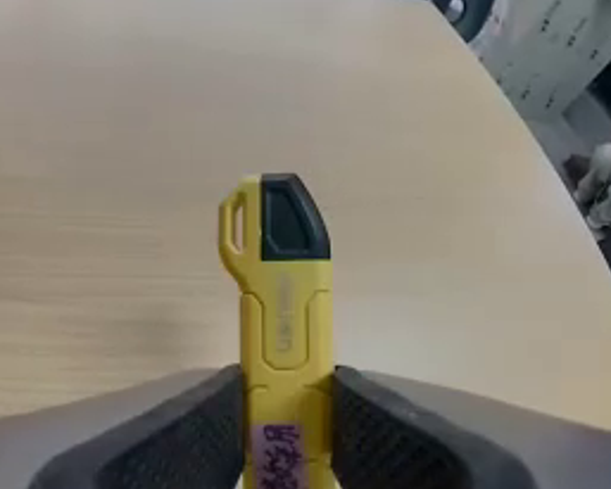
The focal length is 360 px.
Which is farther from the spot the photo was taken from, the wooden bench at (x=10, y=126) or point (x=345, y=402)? The wooden bench at (x=10, y=126), I'd say.
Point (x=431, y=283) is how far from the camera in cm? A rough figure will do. Its depth is about 25 cm.
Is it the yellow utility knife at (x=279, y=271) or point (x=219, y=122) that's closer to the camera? The yellow utility knife at (x=279, y=271), I think.
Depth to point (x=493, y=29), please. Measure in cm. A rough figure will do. It's roughly 175 cm from the lens.
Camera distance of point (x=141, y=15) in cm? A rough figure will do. The depth is 28 cm.
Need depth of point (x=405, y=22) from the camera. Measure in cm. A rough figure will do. 45 cm from the camera.
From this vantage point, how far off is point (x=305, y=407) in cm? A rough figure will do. Roughly 11 cm from the viewpoint.
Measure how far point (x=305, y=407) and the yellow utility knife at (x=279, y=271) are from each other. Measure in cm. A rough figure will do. Close to 4 cm.
